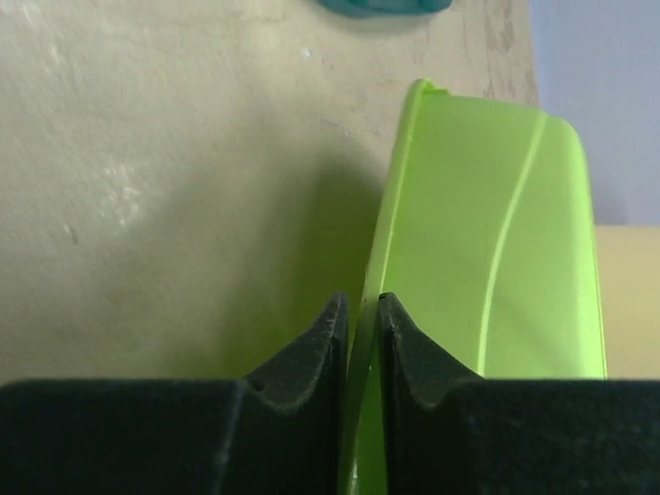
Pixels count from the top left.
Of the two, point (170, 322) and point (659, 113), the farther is point (659, 113).
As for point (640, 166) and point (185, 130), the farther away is point (640, 166).
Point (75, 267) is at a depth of 0.180 m.
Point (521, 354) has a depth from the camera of 0.143 m.
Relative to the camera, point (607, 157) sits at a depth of 0.631 m.
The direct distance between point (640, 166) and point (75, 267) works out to 0.709 m.
